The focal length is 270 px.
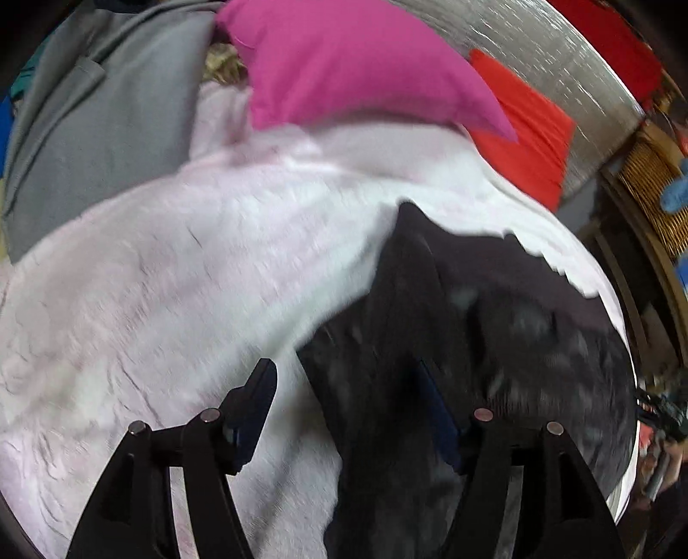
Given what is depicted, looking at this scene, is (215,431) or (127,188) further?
(127,188)

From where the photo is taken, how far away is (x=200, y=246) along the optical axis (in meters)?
0.183

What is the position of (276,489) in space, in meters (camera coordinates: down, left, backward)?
(0.112, 0.038, -0.118)

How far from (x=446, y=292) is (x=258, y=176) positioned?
0.216 metres

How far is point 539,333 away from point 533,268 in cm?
10.2

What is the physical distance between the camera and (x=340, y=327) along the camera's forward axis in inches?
6.26

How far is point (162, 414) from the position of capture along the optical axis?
116 mm

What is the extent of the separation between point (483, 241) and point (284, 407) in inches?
9.65

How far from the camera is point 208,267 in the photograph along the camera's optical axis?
17.6 centimetres

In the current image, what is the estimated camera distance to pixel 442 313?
15.9cm

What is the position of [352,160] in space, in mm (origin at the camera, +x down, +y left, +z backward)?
(-166, -11, -300)

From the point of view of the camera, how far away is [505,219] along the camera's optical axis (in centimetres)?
36.1

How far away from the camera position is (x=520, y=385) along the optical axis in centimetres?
13.9

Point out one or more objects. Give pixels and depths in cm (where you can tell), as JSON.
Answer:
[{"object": "red cushion", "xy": [529, 125], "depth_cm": 46.4}, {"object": "pale fleecy blanket", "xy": [172, 280], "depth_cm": 16.3}, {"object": "grey cloth", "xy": [108, 129]}, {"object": "silvery panel", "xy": [559, 56]}, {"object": "pink pillow", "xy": [344, 65]}, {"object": "dark garment", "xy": [473, 327], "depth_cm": 16.1}]

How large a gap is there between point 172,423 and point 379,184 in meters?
0.304

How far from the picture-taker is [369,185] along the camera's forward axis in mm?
284

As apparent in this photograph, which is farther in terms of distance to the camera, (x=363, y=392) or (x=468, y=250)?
(x=468, y=250)
